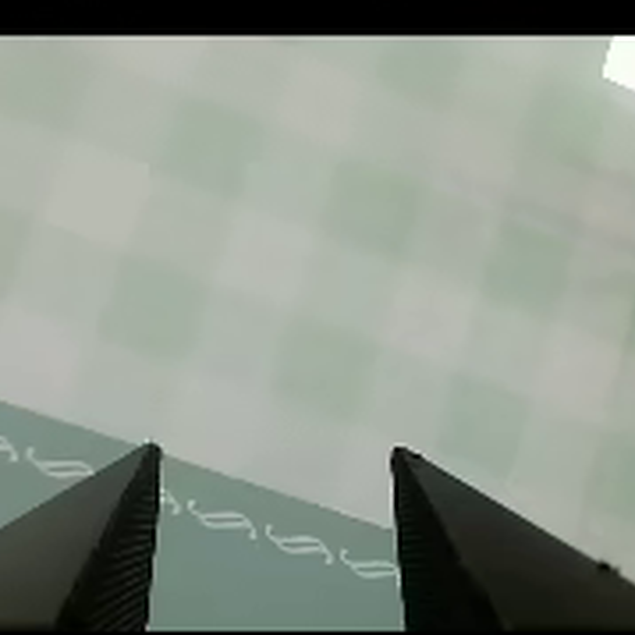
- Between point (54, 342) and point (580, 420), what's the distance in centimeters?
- ~24.2 cm
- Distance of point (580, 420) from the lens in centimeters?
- ~40.4 cm
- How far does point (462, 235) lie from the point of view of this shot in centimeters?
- ~40.4 cm
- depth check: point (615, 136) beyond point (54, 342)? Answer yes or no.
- yes
